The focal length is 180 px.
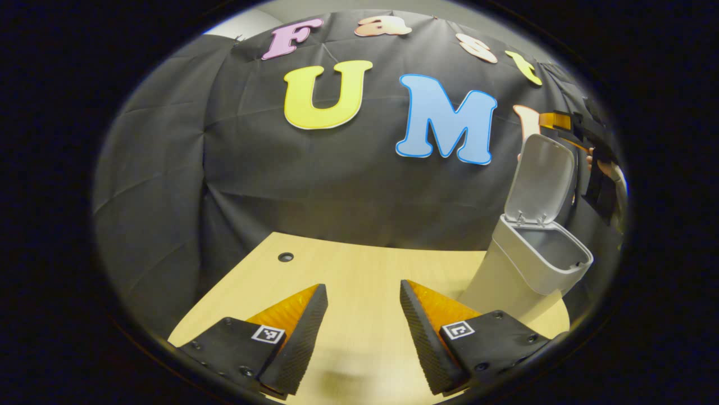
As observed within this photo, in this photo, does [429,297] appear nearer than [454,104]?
Yes

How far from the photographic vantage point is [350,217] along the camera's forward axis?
796mm

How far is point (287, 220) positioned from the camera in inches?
33.17

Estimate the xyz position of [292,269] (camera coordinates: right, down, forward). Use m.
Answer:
(-0.277, 0.299, 0.668)

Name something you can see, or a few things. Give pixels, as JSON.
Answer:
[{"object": "garbage bin", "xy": [528, 270]}]

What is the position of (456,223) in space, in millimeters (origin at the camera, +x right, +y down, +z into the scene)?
(448, 92, 749)

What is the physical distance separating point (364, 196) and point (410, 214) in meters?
0.22

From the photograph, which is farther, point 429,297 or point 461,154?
point 461,154

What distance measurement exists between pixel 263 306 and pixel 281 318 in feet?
1.80

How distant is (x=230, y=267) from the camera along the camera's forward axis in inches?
38.59

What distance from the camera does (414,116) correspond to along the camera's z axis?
0.61 metres

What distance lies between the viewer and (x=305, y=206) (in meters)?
0.80

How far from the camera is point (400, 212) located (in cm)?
76.3

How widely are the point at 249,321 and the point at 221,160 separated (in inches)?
41.68

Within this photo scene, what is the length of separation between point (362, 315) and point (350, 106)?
0.86 metres

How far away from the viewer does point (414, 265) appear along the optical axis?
727mm

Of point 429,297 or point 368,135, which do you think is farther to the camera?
point 368,135

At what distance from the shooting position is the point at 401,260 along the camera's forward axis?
2.510 feet
